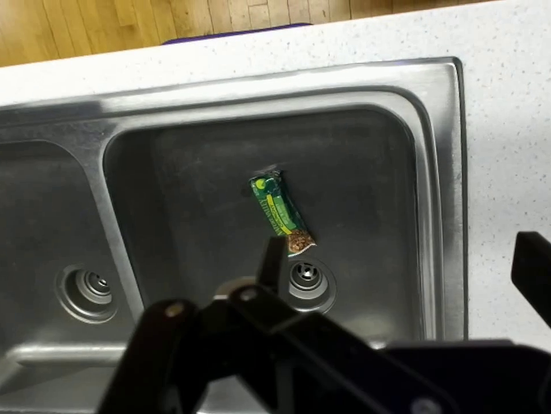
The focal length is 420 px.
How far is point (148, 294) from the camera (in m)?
0.560
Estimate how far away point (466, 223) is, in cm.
44.7
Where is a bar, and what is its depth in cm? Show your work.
Position in the image: (279, 207)
Edge pixels: (261, 171), (301, 253)
Size in the image = √((301 - 261)² + (253 - 171)²) = 91 px
Real size ≈ 13.3 cm
Depth = focal length · real size / size in the image = 420 · 13.3 / 91 = 61.4 cm
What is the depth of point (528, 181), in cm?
42.4
